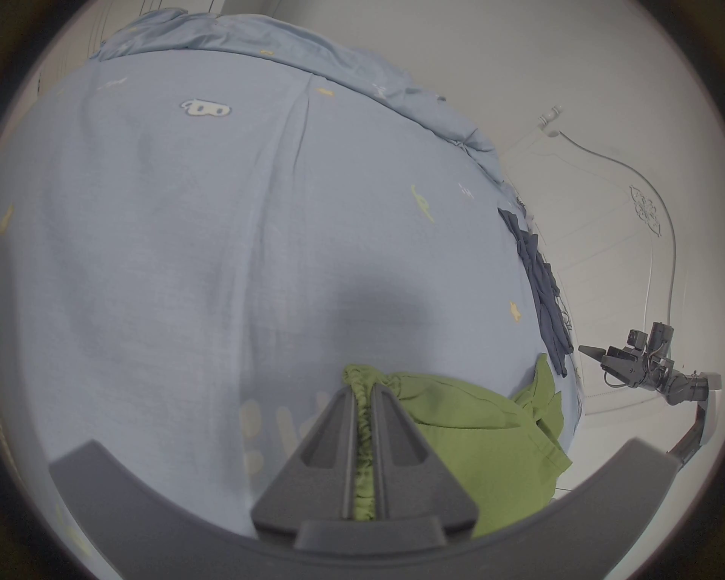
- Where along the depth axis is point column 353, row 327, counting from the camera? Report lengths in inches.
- 4 inches
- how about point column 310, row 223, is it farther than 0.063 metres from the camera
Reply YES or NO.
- YES
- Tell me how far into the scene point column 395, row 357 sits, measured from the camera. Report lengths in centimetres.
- 12 centimetres
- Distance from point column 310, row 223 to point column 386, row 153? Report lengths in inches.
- 7 inches
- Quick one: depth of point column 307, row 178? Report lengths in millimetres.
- 133 millimetres
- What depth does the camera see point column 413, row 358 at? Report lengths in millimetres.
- 125 millimetres
